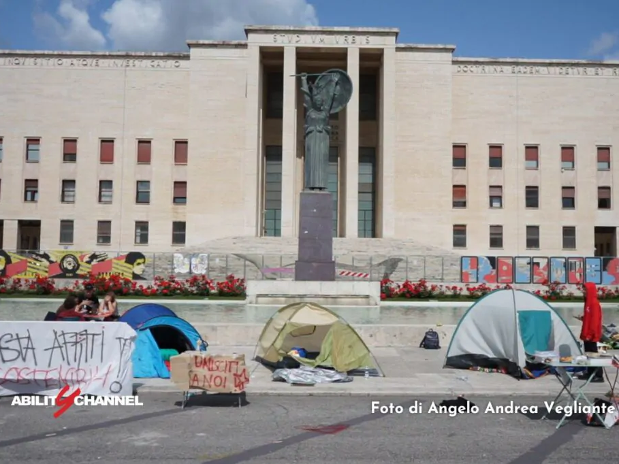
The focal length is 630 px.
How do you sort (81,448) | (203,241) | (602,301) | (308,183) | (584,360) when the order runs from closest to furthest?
(81,448), (584,360), (308,183), (602,301), (203,241)

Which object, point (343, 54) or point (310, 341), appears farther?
point (343, 54)

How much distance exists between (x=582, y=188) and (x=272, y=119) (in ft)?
82.4

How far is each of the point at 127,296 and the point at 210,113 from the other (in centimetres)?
2004

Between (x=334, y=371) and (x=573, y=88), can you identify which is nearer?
(x=334, y=371)

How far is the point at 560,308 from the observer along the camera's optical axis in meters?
26.2

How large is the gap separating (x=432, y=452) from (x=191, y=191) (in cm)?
4152

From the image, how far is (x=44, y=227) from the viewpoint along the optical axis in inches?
1906

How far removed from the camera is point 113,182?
48.9m

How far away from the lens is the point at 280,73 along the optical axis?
2048 inches

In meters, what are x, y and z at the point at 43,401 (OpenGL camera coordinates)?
(-4.33, -2.77, -10.27)

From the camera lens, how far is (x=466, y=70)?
4912 cm

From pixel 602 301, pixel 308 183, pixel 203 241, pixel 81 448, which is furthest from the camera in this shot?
pixel 203 241

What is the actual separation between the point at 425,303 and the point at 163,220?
86.2 feet

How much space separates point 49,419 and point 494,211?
144 ft

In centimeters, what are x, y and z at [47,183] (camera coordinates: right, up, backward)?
(-2022, 376, -4859)

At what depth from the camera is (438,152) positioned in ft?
156

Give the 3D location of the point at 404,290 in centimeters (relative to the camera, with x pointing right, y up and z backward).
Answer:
(496, -308, -3288)

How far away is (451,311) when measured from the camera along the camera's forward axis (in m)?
24.2

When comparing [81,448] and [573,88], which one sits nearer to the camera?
[81,448]

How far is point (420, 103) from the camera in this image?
4799 centimetres

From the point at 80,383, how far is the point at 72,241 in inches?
1593

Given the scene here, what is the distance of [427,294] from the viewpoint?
33274mm
